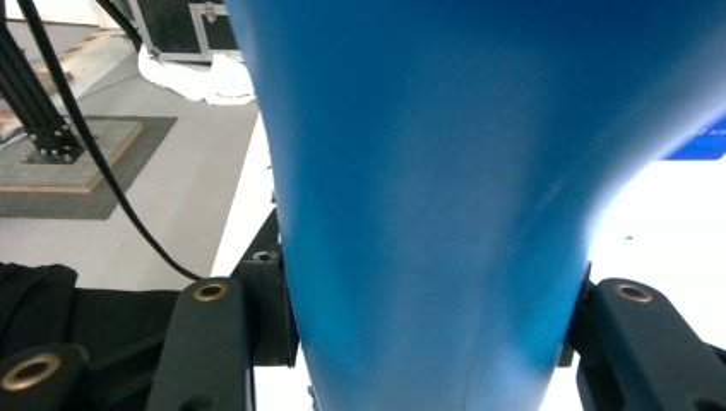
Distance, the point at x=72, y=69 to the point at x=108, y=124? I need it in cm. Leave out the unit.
76.1
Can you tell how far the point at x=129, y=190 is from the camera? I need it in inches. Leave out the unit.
51.0
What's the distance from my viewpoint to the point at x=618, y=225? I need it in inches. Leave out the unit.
9.5
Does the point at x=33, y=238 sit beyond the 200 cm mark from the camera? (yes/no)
no
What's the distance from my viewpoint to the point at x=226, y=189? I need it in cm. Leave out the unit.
131.2
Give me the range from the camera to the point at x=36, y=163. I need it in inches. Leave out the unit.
52.8
